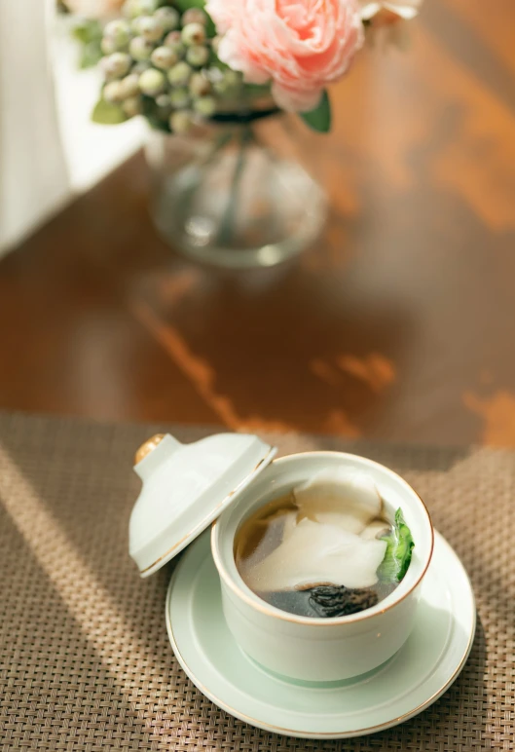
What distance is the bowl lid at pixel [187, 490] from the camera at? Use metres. approx. 0.657 metres
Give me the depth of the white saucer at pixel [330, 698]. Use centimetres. approx. 64.6 centimetres
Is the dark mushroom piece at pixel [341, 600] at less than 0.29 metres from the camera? no
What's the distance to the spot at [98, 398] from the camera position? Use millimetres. approx. 879 millimetres
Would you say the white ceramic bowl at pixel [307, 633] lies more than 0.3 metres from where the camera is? yes
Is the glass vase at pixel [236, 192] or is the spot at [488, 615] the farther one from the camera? the glass vase at pixel [236, 192]
